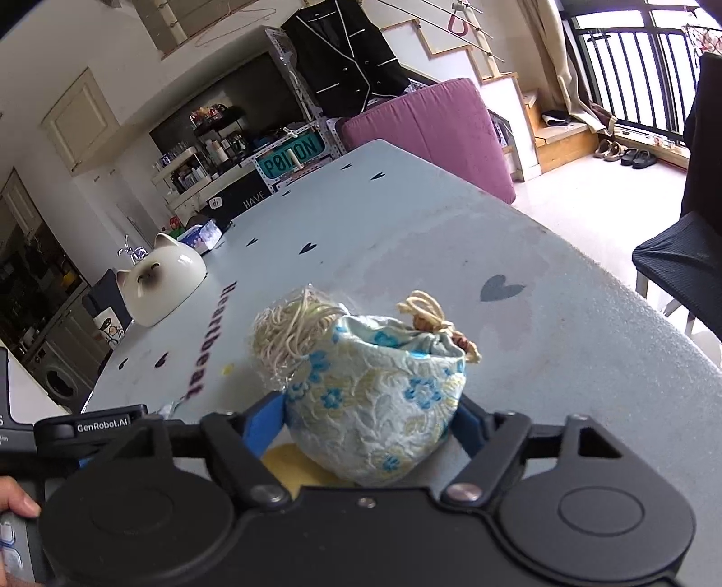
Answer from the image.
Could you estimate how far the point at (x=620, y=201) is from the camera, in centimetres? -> Approximately 134.1 centimetres
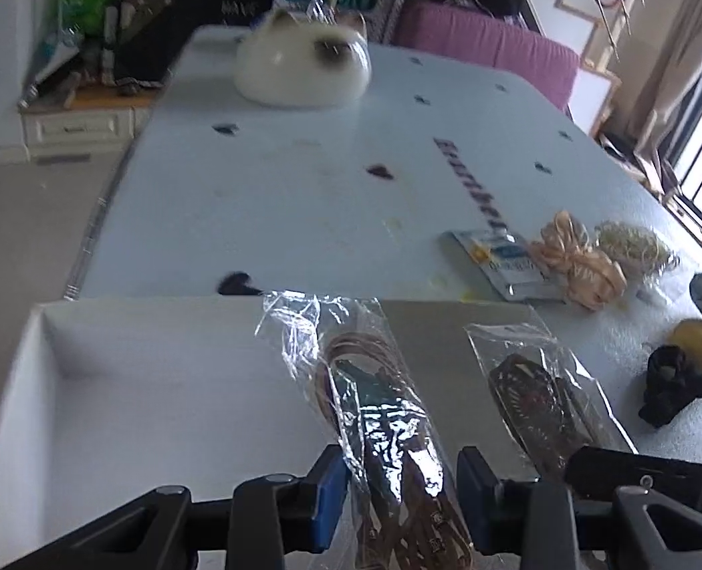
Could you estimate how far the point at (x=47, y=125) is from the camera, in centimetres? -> Approximately 170.2 centimetres
